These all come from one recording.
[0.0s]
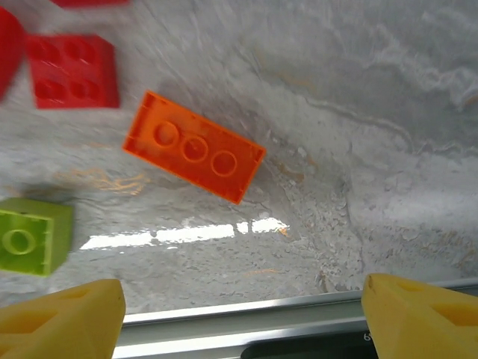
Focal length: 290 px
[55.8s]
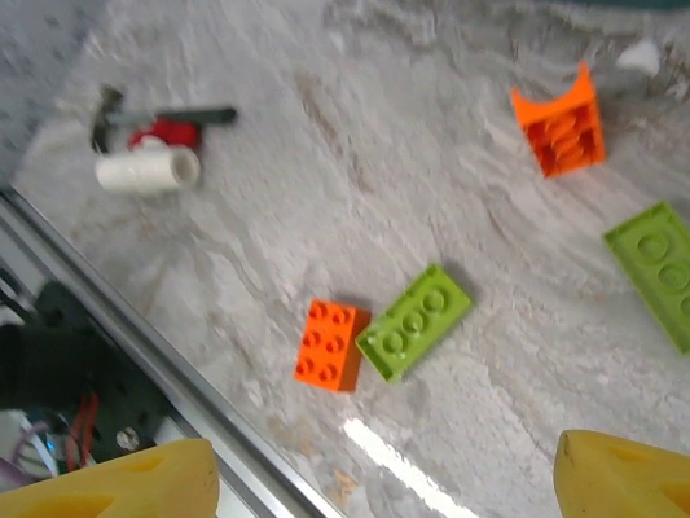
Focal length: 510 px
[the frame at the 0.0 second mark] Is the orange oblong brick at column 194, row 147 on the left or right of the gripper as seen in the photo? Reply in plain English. Compared with the jaws, the orange oblong brick at column 194, row 147 is off to the left.
